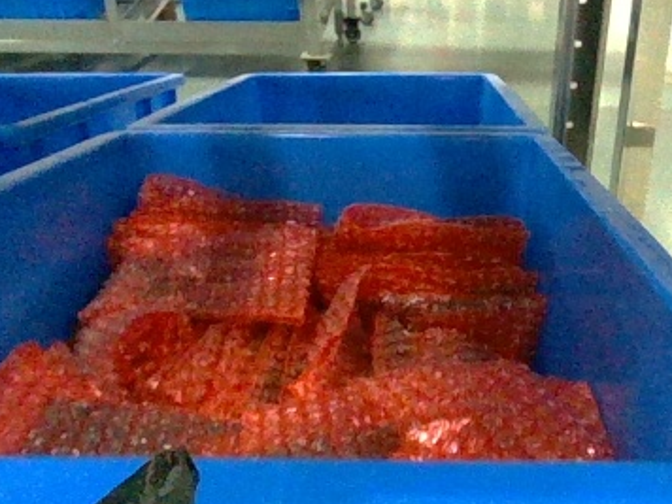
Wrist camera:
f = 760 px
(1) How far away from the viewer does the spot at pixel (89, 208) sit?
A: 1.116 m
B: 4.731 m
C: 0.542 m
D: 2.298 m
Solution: C
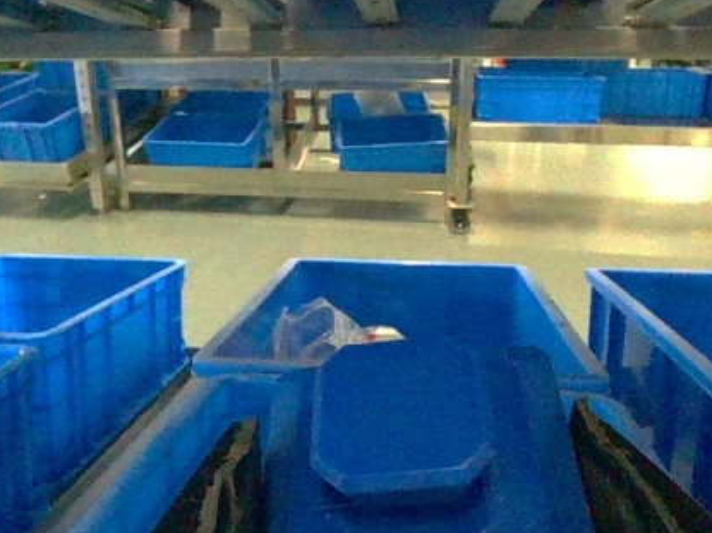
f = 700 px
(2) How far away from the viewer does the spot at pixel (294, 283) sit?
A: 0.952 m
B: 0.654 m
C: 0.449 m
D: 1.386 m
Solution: A
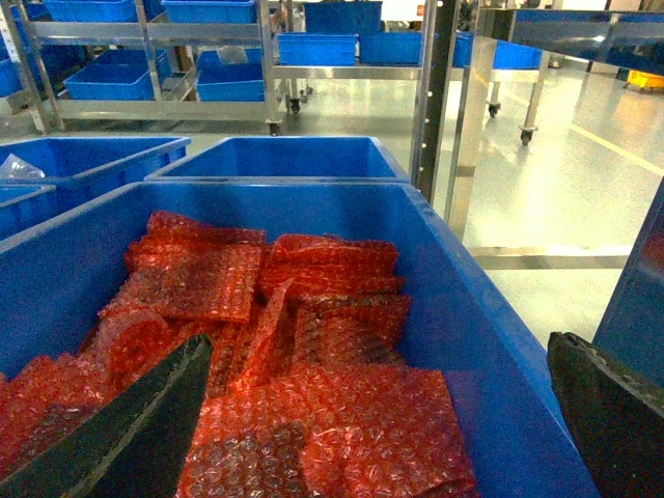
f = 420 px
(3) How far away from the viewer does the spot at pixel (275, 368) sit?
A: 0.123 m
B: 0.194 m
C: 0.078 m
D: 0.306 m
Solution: D
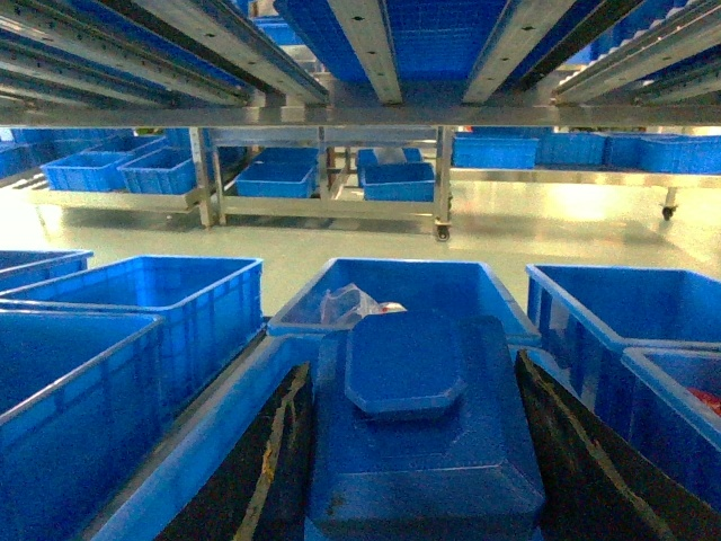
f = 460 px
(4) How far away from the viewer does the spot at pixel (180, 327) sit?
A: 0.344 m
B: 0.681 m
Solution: B
